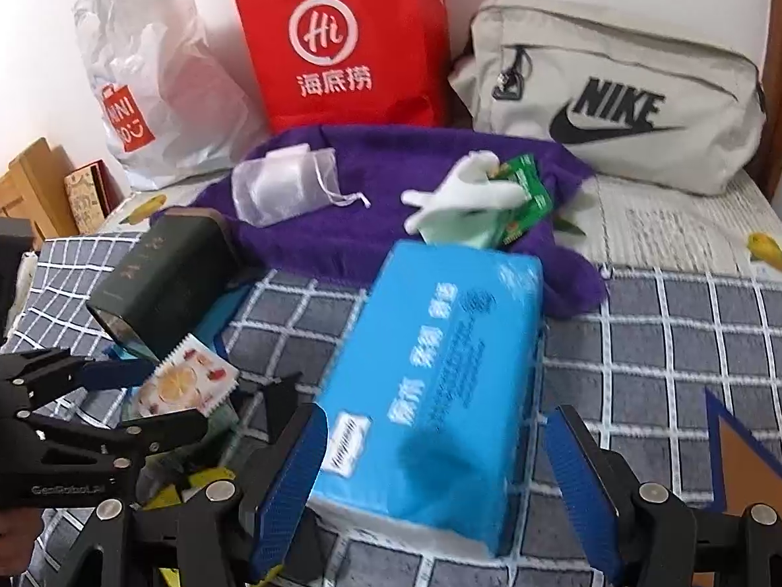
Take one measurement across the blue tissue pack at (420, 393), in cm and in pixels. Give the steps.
True size ~ 8.7 cm
Edge pixels: (328, 377), (522, 411)
Size in pixels = sqrt((522 - 328)**2 + (411 - 377)**2) = 197 px
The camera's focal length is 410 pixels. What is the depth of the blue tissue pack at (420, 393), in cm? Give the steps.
Depth = focal length * true size / size in pixels = 410 * 8.7 / 197 = 18.1 cm
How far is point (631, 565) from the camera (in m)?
0.058
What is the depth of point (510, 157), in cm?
38.2
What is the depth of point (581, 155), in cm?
37.2
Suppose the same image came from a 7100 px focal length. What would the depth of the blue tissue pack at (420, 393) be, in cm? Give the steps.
Depth = focal length * true size / size in pixels = 7100 * 8.7 / 197 = 313.6 cm
